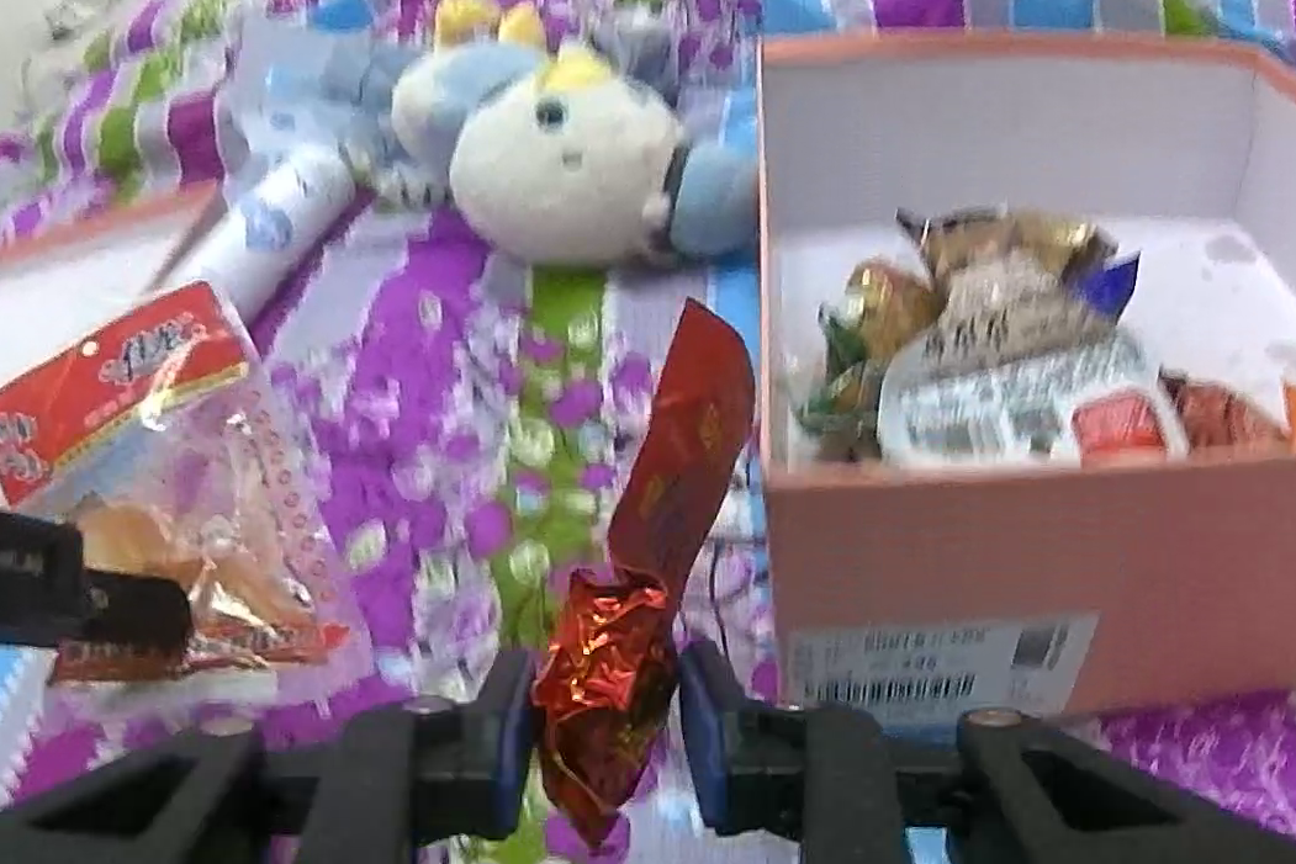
Were the two exactly the same model, which would appear bigger in this gripper's view, the red packet @ (603, 688) or the plush toy?
Answer:
the red packet
Does `assert z(the plush toy) >= z(the red packet @ (603, 688))` pass, with z the distance along the camera's optical axis?
Answer:
yes
